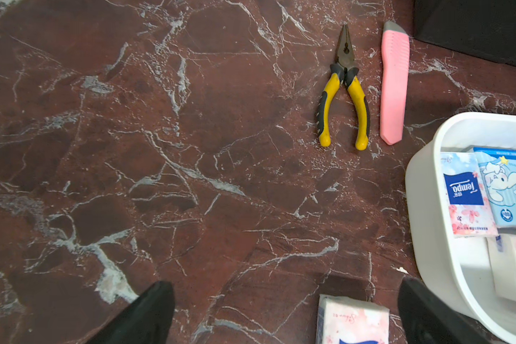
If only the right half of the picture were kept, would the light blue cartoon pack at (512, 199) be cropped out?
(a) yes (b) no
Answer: b
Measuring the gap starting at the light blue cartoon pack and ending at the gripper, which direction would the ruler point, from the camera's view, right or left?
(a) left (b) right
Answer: a
